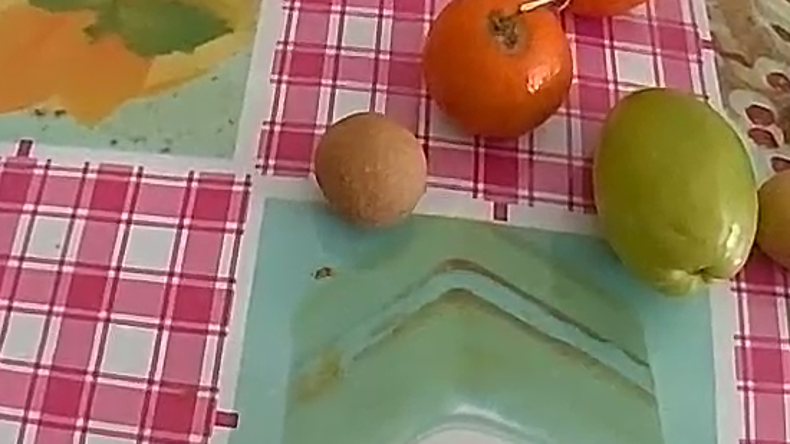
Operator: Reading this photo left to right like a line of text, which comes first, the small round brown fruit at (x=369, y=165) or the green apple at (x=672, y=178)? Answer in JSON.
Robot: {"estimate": "the small round brown fruit"}
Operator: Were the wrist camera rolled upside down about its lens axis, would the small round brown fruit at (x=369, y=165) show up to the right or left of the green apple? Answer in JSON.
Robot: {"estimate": "right"}
